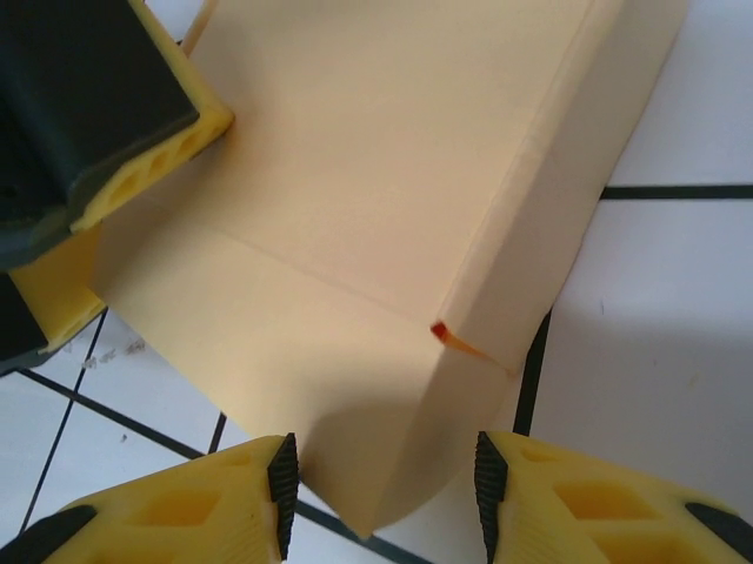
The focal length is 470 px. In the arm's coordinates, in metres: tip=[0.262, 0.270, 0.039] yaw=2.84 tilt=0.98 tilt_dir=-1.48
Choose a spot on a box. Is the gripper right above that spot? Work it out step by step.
Box: at (388, 153)
Spot straight below the gripper: (386, 458)
Offset right in the picture ≈ 0.010 m
Offset up in the picture ≈ 0.064 m
Picture right, in the arm's axes = (cos(yaw), sin(yaw)) = (cos(2.84), sin(2.84)) = (-0.955, 0.297)
Picture up, in the arm's axes = (-sin(yaw), cos(yaw)) = (-0.297, -0.955)
Move = offset right · picture right + offset up · picture up = 0.010 · (-0.955, 0.297) + 0.064 · (-0.297, -0.955) = (-0.029, -0.058) m
Target = tip + move = (0.262, 0.270) + (-0.029, -0.058) = (0.233, 0.212) m
Length of the move = √((-0.029)² + (-0.058)²) = 0.065 m
Lined up (within 0.02 m)? 0.065 ≥ 0.02, so no
